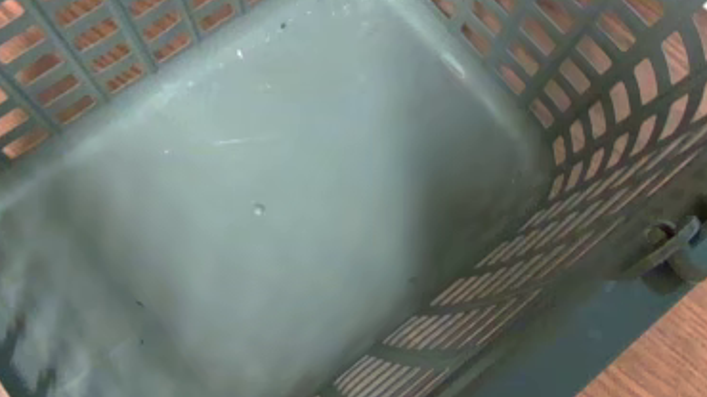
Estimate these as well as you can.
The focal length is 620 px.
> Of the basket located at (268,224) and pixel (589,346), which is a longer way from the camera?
Between pixel (589,346) and the basket located at (268,224), the one that lies farther from the camera is the basket located at (268,224).
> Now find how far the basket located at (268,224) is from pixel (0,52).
The segment joining pixel (0,52) and the basket located at (268,224) has a length of 17.6 centimetres.
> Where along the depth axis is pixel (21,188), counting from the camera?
Pixel (21,188) lies at roughly 39.5 centimetres from the camera.
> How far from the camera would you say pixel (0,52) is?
From where the picture was taken, pixel (0,52) is about 32.0 centimetres away.
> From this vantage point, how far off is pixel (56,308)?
Seen from the camera, pixel (56,308) lies at a depth of 37.9 centimetres.
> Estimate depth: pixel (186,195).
Pixel (186,195) has a depth from the camera of 40.1 centimetres.
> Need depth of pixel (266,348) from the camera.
The depth of pixel (266,348) is 38.0 centimetres.
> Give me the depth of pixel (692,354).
Pixel (692,354) is at a depth of 40.8 centimetres.
